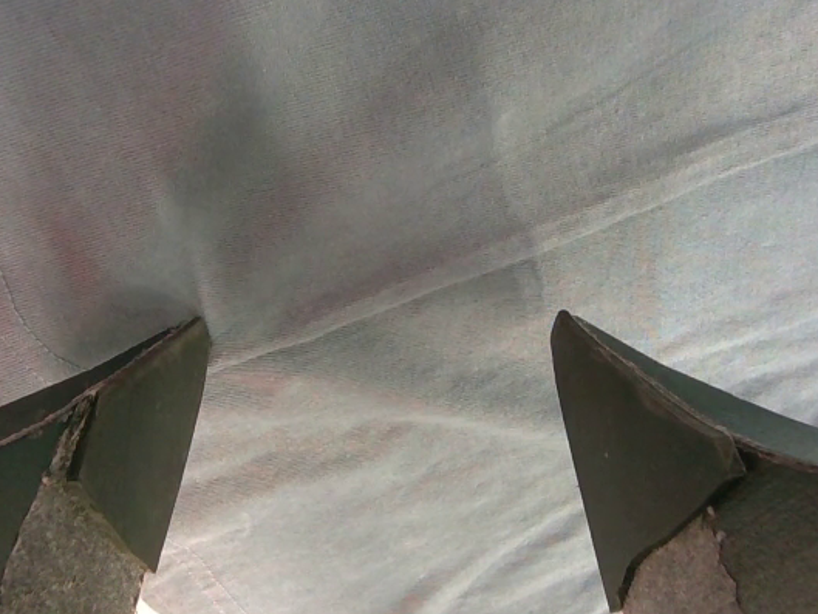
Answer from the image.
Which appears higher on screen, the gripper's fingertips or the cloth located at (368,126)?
the cloth located at (368,126)
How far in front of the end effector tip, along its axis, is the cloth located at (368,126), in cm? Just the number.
2.8
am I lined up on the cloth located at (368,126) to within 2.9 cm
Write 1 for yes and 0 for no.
0
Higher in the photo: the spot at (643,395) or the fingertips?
the fingertips
